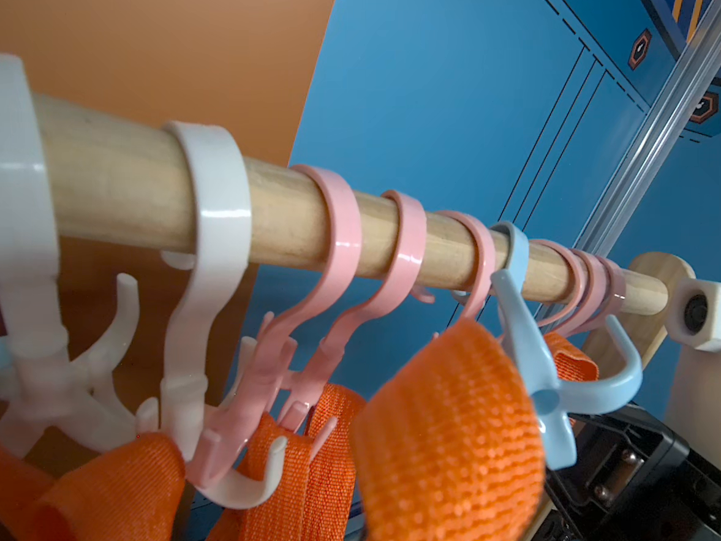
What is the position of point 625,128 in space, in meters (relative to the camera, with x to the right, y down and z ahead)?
(0.412, -0.205, 0.616)

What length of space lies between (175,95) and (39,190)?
0.707ft

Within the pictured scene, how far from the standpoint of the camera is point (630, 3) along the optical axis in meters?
0.48

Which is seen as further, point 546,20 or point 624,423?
point 546,20

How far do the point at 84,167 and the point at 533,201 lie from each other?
0.57 metres

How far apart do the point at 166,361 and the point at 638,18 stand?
640 mm

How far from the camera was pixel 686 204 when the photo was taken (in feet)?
2.01

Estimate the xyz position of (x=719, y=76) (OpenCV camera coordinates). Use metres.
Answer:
(0.545, -0.274, 0.594)

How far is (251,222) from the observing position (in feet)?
0.36

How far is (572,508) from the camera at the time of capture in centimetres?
19.1

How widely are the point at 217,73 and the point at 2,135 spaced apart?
0.731 feet

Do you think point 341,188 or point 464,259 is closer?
point 341,188

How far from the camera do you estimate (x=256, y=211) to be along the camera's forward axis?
11.1 centimetres

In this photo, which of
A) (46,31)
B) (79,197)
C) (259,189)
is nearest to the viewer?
(79,197)

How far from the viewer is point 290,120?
12.61 inches

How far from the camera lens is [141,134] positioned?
0.320 feet

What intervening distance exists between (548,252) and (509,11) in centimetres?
29.1

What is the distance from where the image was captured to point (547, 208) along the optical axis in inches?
23.69

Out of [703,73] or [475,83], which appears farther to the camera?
[703,73]

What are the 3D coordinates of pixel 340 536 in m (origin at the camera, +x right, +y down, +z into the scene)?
(-0.009, 0.113, 0.182)

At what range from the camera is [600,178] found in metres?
0.65

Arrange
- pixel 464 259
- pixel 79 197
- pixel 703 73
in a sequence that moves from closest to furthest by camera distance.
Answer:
pixel 79 197 < pixel 464 259 < pixel 703 73

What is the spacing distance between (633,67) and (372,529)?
686mm
